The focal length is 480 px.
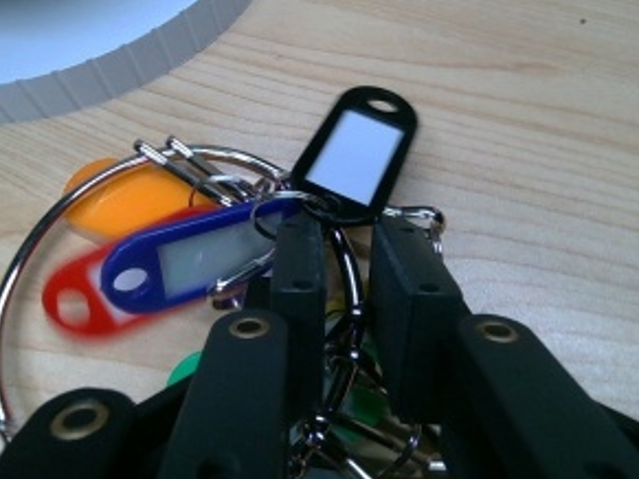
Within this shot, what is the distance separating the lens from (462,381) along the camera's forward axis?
0.219 ft

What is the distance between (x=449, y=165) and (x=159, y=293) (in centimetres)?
8.1

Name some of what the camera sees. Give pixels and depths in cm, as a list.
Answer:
- white label [354, 159]: 12.1 cm

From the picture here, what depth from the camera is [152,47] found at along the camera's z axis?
13.8 centimetres

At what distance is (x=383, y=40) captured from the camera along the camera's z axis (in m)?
0.150

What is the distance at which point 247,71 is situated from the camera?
146 millimetres

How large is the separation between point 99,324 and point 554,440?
0.099m

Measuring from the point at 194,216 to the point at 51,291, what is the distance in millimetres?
40

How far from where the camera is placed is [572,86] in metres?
0.139

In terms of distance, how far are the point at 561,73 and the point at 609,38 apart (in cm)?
2.2

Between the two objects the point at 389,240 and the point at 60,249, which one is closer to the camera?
the point at 389,240

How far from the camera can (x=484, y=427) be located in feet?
0.198

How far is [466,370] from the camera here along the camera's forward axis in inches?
2.56

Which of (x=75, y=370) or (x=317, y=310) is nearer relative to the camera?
(x=317, y=310)

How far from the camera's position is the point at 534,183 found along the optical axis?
4.98 inches

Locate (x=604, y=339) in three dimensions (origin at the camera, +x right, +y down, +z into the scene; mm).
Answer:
(64, 23, 109)

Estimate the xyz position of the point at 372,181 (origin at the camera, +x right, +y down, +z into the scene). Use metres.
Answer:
(0.012, -0.013, 0.109)

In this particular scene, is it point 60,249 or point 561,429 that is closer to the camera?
point 561,429
